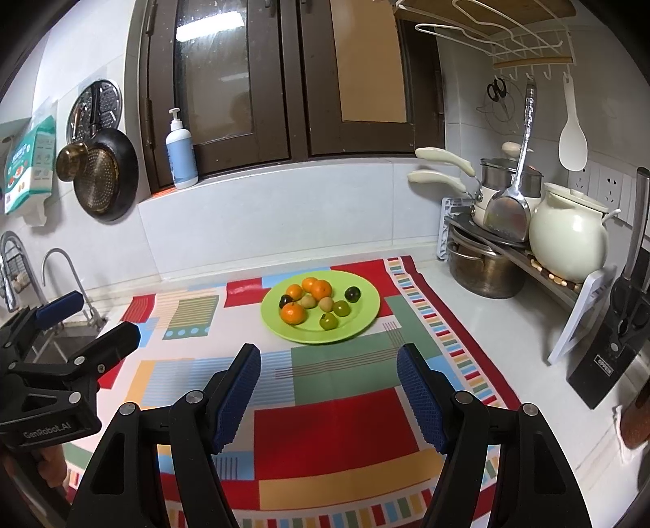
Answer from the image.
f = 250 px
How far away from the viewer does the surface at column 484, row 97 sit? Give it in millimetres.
roughly 388 millimetres
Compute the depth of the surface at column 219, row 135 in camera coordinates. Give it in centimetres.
roughly 46.8 centimetres
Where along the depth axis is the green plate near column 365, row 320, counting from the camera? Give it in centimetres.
roughly 40.3 centimetres
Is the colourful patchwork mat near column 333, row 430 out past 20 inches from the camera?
no
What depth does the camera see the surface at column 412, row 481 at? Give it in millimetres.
roughly 189 millimetres
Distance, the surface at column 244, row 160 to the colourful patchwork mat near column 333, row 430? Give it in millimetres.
roughly 546 millimetres
